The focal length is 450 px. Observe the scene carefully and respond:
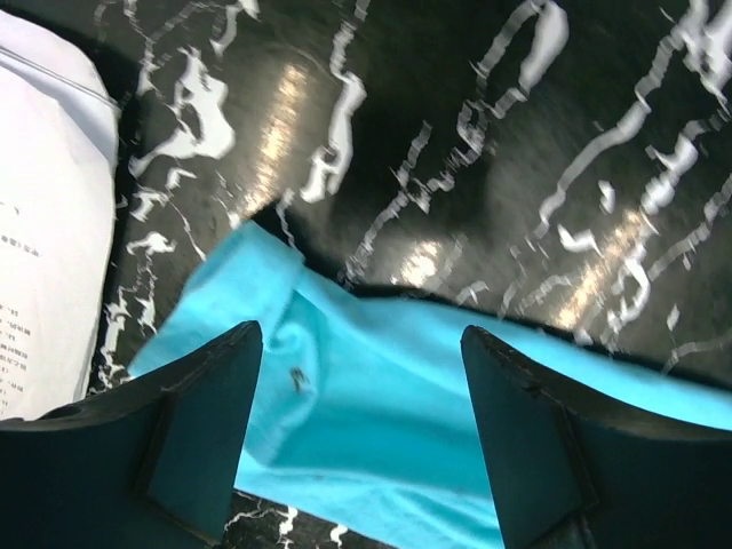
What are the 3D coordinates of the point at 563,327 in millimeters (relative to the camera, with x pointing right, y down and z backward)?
(91, 23, -206)

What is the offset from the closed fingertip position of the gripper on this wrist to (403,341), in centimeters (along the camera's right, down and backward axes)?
(1.7, 0.8, -4.6)

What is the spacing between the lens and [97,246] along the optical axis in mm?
195

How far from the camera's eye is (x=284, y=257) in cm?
18.2

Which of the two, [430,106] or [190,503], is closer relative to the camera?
[190,503]

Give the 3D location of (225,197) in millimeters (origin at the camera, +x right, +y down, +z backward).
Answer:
(-60, -35, -189)

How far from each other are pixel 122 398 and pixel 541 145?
16.2 cm

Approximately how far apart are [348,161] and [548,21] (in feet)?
0.283

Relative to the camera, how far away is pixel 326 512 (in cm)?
26.7

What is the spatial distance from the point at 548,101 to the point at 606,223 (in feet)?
0.186

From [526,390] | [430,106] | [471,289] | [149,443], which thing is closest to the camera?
[149,443]

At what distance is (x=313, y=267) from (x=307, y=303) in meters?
0.017

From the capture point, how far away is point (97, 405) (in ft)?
0.254

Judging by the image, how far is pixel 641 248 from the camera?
0.187 metres

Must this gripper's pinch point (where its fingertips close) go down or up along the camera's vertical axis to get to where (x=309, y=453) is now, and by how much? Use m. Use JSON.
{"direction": "down", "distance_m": 0.059}

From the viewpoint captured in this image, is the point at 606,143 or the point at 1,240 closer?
the point at 606,143

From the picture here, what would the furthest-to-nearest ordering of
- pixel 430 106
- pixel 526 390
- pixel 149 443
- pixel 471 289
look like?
pixel 471 289, pixel 430 106, pixel 526 390, pixel 149 443

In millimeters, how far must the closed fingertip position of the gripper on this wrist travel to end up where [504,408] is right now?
55

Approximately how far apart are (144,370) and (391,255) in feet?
0.405

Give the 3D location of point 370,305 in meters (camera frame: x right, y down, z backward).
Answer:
(0.001, 0.012, -0.197)

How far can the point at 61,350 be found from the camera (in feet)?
0.737

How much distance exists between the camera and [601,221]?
18.3 cm

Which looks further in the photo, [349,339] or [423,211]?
[349,339]

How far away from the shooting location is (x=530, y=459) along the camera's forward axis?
0.092m

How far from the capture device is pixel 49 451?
49 millimetres

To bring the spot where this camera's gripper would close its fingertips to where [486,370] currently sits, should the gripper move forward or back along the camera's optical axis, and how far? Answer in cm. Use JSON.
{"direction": "back", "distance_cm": 2.4}

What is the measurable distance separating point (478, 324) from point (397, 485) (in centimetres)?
8.2
